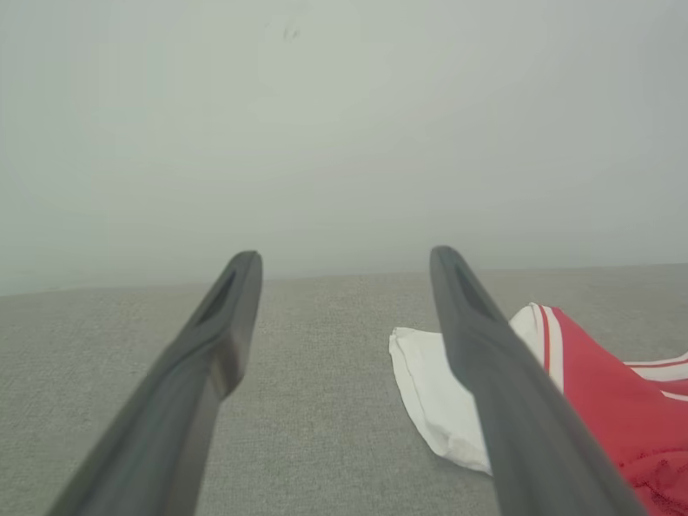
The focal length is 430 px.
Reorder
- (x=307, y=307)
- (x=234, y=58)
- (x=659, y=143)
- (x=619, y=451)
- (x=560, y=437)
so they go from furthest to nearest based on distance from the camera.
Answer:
(x=659, y=143)
(x=234, y=58)
(x=307, y=307)
(x=619, y=451)
(x=560, y=437)

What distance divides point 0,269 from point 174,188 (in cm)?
27.3

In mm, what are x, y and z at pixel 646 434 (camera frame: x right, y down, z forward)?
(182, 107, 247)

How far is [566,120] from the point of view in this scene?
0.593 meters

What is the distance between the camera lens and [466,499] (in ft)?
0.773

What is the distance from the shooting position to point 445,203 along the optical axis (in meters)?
0.625

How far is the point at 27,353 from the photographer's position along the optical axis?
1.157 ft

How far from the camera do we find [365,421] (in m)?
0.283

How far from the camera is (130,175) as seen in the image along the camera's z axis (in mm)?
565

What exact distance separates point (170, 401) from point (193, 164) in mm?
547

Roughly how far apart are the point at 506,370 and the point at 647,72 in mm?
719

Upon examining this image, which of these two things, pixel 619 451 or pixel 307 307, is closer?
pixel 619 451

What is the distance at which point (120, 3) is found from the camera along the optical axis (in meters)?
0.480

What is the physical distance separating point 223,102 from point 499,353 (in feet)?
1.780

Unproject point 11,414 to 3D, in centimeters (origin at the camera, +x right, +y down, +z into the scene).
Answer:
(-22.0, 10.4, 29.2)

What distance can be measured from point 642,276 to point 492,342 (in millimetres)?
518

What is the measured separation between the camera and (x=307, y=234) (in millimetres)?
624

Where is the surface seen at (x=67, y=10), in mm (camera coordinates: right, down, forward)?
(-319, -284, 477)

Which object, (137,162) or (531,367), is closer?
(531,367)

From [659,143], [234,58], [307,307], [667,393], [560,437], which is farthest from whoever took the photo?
[659,143]

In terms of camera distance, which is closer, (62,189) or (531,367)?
(531,367)

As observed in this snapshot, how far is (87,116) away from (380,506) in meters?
0.545

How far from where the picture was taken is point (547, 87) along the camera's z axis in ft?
1.867
